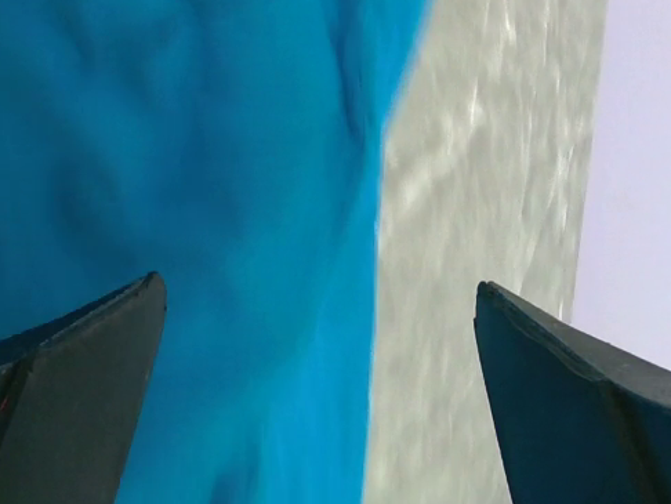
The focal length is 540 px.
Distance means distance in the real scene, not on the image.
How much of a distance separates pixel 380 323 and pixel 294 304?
0.076 meters

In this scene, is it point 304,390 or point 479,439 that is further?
point 479,439

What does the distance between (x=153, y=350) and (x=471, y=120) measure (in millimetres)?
263

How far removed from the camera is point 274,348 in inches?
9.64

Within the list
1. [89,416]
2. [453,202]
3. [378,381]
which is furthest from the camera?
[453,202]

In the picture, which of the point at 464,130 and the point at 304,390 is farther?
the point at 464,130

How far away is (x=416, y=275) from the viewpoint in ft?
1.077

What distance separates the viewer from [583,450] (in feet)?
0.275

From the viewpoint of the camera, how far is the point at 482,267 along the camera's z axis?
1.297ft

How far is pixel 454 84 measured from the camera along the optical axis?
31.8cm

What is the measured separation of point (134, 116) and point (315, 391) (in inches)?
6.38

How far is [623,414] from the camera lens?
0.072m

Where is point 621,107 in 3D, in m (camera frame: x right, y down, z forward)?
(0.282, -0.142, 0.519)

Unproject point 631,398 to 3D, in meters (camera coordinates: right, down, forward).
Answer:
(0.040, 0.020, 0.072)

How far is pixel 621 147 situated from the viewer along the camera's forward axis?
0.529m

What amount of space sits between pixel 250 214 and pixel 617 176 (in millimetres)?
456

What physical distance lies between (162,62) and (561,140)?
0.391 m

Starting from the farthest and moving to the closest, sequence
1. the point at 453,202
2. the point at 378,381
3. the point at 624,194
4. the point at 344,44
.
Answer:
the point at 624,194, the point at 453,202, the point at 378,381, the point at 344,44

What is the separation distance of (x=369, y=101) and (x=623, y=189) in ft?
1.288

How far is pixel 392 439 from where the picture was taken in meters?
0.345

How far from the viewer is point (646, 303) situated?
551mm

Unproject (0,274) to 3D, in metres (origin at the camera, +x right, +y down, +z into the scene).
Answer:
(-0.096, 0.006, 0.154)
